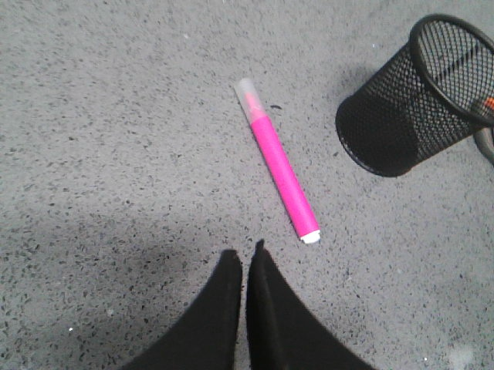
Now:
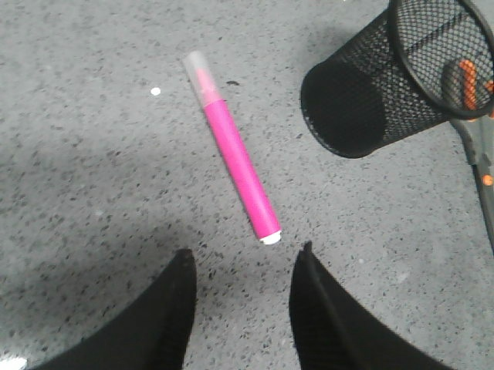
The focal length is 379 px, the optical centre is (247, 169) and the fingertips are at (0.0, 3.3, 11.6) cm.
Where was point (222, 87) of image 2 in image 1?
[266, 109]
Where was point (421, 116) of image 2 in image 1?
[449, 132]
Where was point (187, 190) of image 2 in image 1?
[235, 191]
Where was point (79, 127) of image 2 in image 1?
[150, 133]
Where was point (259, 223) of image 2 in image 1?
[300, 223]
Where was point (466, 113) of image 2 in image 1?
[490, 122]
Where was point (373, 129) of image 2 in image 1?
[406, 150]
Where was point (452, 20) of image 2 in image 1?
[470, 51]
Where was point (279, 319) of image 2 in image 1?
[320, 315]
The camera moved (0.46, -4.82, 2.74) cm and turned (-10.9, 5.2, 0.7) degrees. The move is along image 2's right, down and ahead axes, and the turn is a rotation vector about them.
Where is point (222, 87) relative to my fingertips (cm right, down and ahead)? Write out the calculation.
Match in image 1: (266, 109)
Lens distortion: small
Without the rotation = (266, 109) rotated by (10.9, -5.2, -0.7) degrees = (230, 32)
Shift in y = 32 - 87 = -55 px
Pixels from centre = 32 - 169 = -137 px
Depth = (focal length * move down - pixels from centre * move ahead) / shift = (379 * (-4.82) - (-137) * 2.74) / (-55) = (-1826.78 - (-375.38)) / (-55) = -1451.4 / (-55) = 26.4 cm
Right of the camera = (x - centre x) * depth / focal length = (222 - 247) * 26.4 / 379 = -1.7 cm
Down from the camera = (y - centre y) * depth / focal length = (87 - 169) * 26.4 / 379 = -5.7 cm
From the fingertips = (right, down, depth) - fingertips = (-1.7, -5.7, 26.4) - (0.0, 3.3, 11.6) = (-1.7, -9.0, 14.8) cm
Between the fingers? no
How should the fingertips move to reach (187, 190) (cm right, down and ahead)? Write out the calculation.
Match in image 1: (235, 191)
Lens distortion: small
Without the rotation = (235, 191) rotated by (10.9, -5.2, -0.7) degrees = (200, 119)
Shift in y = 119 - 190 = -71 px
Pixels from centre = 119 - 169 = -50 px
Depth = (focal length * move down - pixels from centre * move ahead) / shift = (379 * (-4.82) - (-50) * 2.74) / (-71) = (-1826.78 - (-137)) / (-71) = -1689.78 / (-71) = 23.8 cm
Right of the camera = (x - centre x) * depth / focal length = (187 - 247) * 23.8 / 379 = -3.8 cm
Down from the camera = (y - centre y) * depth / focal length = (190 - 169) * 23.8 / 379 = 1.3 cm
From the fingertips = (right, down, depth) - fingertips = (-3.8, 1.3, 23.8) - (0.0, 3.3, 11.6) = (-3.8, -2.0, 12.2) cm
Between the fingers? no
